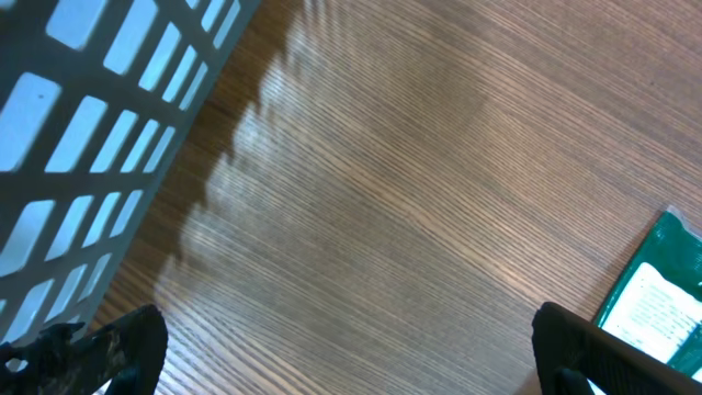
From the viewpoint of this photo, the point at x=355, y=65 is 24.0 centimetres away.
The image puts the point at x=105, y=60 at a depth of 13.4 centimetres.
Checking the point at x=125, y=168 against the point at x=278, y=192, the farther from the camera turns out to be the point at x=278, y=192.
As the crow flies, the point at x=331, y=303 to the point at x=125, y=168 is 14.7 centimetres.
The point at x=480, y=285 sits 24.2 centimetres from the camera.
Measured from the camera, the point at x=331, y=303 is 24.0 centimetres away.
